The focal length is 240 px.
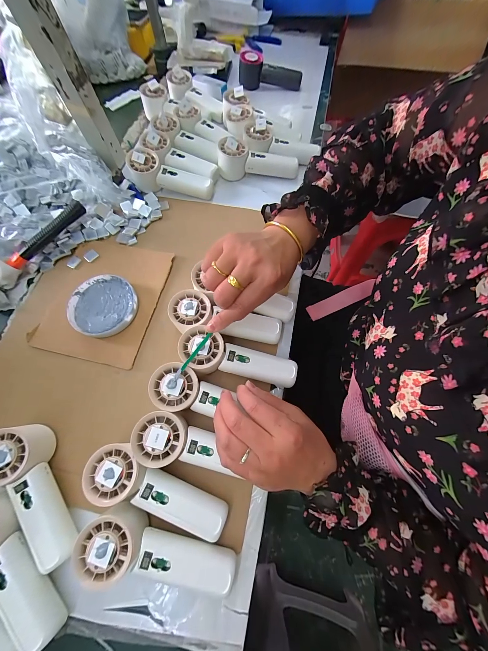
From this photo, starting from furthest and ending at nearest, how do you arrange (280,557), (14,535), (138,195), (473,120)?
(280,557) → (138,195) → (14,535) → (473,120)

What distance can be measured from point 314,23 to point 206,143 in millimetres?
597

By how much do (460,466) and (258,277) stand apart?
20.8 centimetres

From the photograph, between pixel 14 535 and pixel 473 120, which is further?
pixel 14 535

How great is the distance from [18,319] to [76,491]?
27.7 centimetres

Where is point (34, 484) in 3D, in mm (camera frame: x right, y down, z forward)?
(-235, 178, 270)

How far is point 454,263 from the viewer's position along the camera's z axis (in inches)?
7.68

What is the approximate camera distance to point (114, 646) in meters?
0.246

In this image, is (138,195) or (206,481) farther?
(138,195)

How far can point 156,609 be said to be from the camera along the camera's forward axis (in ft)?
0.845

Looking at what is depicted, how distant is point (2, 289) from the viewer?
408mm

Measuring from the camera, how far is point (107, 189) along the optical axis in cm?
45.0

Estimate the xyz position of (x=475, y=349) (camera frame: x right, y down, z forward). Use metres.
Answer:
(0.157, 0.016, 0.164)

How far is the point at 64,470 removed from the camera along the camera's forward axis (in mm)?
307

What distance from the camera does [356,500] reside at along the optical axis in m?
0.253

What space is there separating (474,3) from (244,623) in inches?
55.54

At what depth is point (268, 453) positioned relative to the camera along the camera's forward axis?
23.6 cm

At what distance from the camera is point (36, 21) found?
1.063ft

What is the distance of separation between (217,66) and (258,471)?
0.893m

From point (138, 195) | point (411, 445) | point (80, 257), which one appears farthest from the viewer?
point (138, 195)

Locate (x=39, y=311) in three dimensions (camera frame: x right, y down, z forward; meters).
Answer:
(-0.331, -0.022, 0.390)

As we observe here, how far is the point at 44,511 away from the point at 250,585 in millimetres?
239
